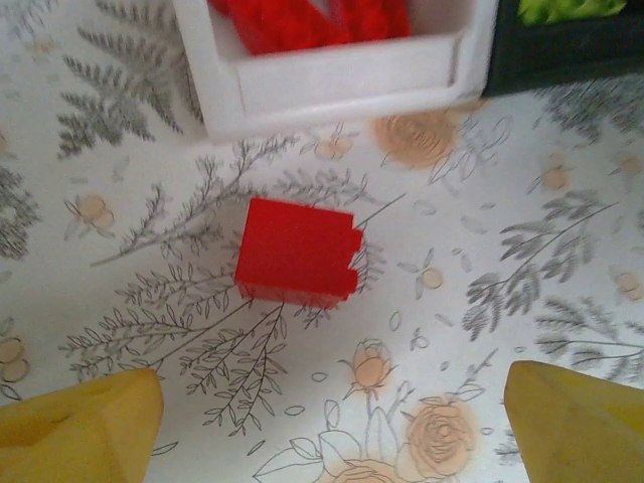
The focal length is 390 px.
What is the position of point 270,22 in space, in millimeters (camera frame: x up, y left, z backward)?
(99, 25, -176)

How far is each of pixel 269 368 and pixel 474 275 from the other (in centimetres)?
10.0

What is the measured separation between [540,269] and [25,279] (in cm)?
22.2

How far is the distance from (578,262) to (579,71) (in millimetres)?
90

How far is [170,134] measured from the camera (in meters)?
0.180

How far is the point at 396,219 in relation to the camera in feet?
0.596

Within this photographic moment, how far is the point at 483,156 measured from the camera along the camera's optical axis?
0.199m

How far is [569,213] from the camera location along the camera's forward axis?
0.641 feet

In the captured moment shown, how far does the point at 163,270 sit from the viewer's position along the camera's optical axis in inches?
6.34

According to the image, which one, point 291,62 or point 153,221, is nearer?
point 291,62

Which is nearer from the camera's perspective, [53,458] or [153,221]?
[53,458]

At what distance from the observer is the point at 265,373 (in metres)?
0.154

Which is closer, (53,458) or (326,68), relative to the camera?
(53,458)

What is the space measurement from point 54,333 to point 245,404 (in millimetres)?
78

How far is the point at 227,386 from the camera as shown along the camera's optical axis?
15.1 cm

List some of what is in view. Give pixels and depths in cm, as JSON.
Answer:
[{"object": "white tray", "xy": [342, 85], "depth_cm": 15.4}]

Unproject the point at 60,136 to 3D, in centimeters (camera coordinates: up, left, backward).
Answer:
(4.7, 11.8, -17.3)

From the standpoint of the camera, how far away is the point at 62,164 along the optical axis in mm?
169
